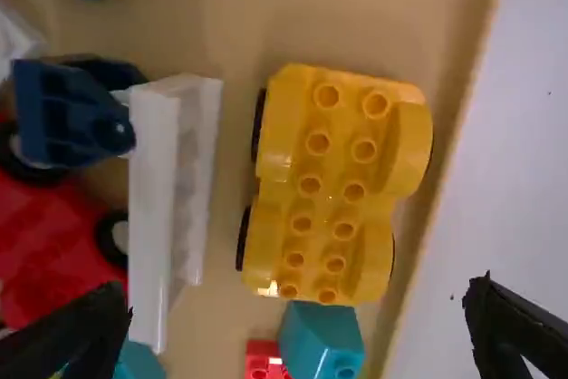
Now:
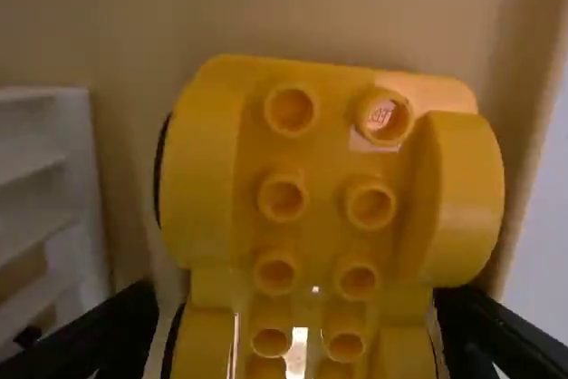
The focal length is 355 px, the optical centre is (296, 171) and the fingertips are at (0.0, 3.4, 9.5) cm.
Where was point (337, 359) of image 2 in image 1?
[338, 238]
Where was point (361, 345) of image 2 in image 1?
[353, 230]
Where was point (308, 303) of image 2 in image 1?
[324, 206]
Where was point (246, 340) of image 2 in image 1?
[287, 225]
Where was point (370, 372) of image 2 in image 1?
[356, 249]
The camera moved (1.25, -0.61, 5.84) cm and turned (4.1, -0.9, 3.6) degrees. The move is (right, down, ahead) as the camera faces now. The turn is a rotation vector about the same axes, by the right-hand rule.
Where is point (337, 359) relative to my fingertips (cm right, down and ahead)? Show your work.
Same point in image 1: (338, 238)
Lens distortion: small
Without the rotation = (338, 238) rotated by (-4.1, 0.9, -3.6) degrees = (349, 262)
Disparity in y = 262 - 359 = -97 px
Pixels from centre = 262 - 171 = 91 px
Depth = (focal length * move down - pixels from centre * move ahead) / disparity = (355 * (-0.61) - 91 * 5.84) / (-97) = (-216.55 - 531.44) / (-97) = -747.99 / (-97) = 7.7 cm
Right of the camera = (x - centre x) * depth / focal length = (337 - 296) * 7.7 / 355 = 0.9 cm
Down from the camera = (y - centre y) * depth / focal length = (359 - 171) * 7.7 / 355 = 4.1 cm
From the fingertips = (right, down, depth) - fingertips = (0.9, 4.1, 7.7) - (0.0, 3.4, 9.5) = (0.9, 0.7, -1.8) cm
Between the fingers? yes
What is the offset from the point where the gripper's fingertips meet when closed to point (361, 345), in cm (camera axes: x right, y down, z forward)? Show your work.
Same point in image 1: (353, 230)
Lens distortion: small
Without the rotation = (353, 230) rotated by (-4.1, 0.9, -3.6) degrees = (364, 253)
Disparity in y = 253 - 345 = -92 px
Pixels from centre = 253 - 171 = 82 px
Depth = (focal length * move down - pixels from centre * move ahead) / disparity = (355 * (-0.61) - 82 * 5.84) / (-92) = (-216.55 - 478.88) / (-92) = -695.43 / (-92) = 7.6 cm
Right of the camera = (x - centre x) * depth / focal length = (361 - 296) * 7.6 / 355 = 1.4 cm
Down from the camera = (y - centre y) * depth / focal length = (345 - 171) * 7.6 / 355 = 3.7 cm
From the fingertips = (right, down, depth) - fingertips = (1.4, 3.7, 7.6) - (0.0, 3.4, 9.5) = (1.4, 0.3, -1.9) cm
Between the fingers? yes
